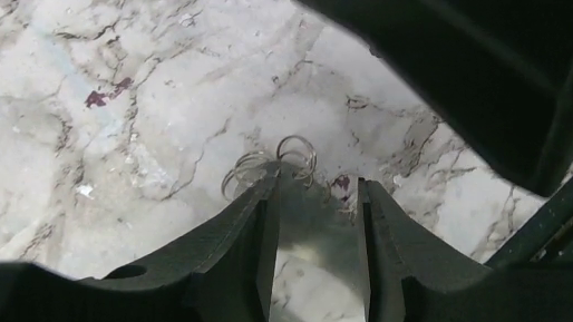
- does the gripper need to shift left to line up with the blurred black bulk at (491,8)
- No.
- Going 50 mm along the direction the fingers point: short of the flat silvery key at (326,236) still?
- No.
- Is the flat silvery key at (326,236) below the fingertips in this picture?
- Yes.
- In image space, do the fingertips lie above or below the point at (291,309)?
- Above.
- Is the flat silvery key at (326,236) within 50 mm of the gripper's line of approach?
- No.
